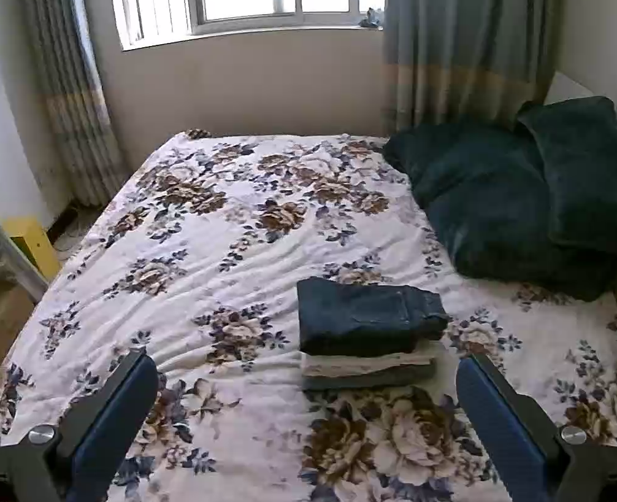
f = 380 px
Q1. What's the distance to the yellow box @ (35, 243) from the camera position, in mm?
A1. 1636

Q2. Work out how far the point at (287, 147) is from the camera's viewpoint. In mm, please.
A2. 1707

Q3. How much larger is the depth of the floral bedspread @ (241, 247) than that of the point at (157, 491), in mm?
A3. 579

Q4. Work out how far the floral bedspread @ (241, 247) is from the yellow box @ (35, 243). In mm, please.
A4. 1318

